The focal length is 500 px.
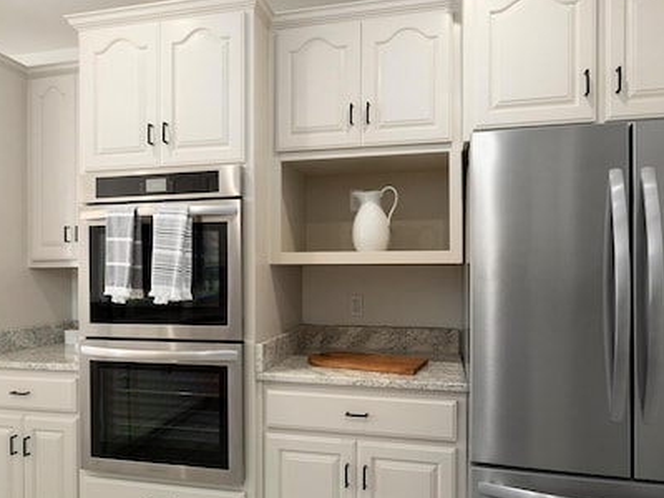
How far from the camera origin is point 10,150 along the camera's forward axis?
9.00 ft

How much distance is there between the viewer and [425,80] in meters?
2.11

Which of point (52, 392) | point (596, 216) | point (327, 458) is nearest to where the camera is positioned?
point (596, 216)

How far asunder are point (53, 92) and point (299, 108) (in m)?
1.48

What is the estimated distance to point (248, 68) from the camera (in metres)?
2.13

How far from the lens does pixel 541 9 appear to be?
6.12 feet

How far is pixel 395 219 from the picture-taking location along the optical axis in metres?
2.58

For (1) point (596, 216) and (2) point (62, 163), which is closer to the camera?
(1) point (596, 216)

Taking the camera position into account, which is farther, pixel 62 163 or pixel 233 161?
pixel 62 163

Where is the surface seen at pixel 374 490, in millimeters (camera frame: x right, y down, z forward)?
(167, 945, 1915)

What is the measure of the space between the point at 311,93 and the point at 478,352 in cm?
132

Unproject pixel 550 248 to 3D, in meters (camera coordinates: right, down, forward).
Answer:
(0.67, 0.00, 1.52)

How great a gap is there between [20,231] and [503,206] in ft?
8.32

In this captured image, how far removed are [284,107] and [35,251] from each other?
64.3 inches

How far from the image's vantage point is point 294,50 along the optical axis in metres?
2.26

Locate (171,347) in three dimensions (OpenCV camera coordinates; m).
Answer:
(-0.67, 0.42, 2.12)

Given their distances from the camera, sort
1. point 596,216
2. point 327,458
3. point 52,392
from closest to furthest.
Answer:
1. point 596,216
2. point 327,458
3. point 52,392

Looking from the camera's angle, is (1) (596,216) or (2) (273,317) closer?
(1) (596,216)

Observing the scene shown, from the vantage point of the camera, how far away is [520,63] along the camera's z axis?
188 centimetres

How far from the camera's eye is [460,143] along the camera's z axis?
6.69 feet

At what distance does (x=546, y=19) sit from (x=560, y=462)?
154cm

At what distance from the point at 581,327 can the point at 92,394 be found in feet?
6.50

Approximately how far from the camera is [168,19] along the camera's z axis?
2.23 metres
